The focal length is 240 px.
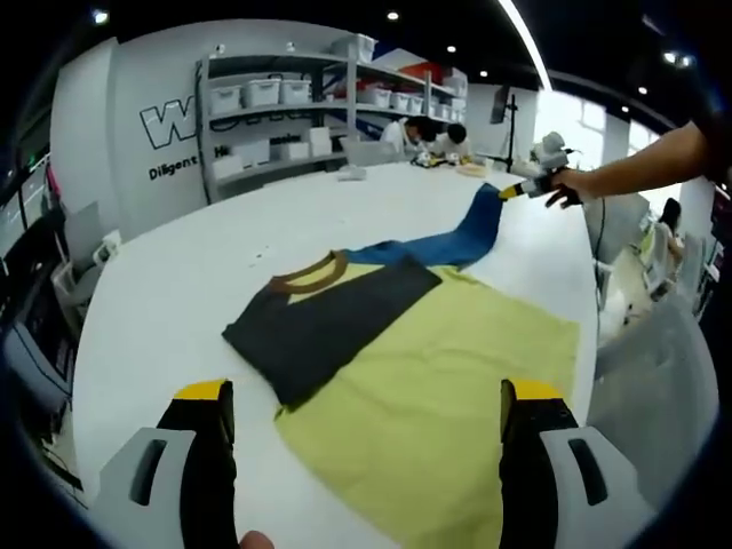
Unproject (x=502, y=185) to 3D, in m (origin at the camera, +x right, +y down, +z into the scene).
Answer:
(0.713, -0.474, 1.114)

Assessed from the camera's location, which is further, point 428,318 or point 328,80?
point 328,80

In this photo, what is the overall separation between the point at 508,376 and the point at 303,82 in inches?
98.42

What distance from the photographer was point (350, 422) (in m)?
0.20

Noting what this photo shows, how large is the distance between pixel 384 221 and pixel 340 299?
12.48 inches

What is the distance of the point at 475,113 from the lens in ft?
13.90

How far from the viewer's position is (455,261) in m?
0.41

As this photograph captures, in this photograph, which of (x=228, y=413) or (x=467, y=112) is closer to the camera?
(x=228, y=413)

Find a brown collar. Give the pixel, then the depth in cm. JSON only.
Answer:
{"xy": [310, 273], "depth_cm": 39.2}

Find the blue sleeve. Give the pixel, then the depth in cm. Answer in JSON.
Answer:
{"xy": [464, 239], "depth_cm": 51.0}

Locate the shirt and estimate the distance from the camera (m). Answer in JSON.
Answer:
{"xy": [435, 378], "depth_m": 0.238}

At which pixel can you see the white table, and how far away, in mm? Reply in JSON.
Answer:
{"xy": [172, 296], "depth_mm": 336}

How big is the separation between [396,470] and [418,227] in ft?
1.68

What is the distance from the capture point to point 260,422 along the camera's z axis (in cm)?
18.7

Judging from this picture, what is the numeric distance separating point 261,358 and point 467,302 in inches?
11.38

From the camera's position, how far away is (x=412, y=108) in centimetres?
279.0

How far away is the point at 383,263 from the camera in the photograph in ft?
1.38

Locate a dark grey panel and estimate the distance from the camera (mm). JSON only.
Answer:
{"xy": [326, 320], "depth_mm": 303}

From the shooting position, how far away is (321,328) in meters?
0.29

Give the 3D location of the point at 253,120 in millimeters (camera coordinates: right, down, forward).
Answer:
(-1257, -1640, 2005)

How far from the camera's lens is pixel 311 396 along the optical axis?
21.8cm

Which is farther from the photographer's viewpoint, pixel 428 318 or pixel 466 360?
pixel 428 318
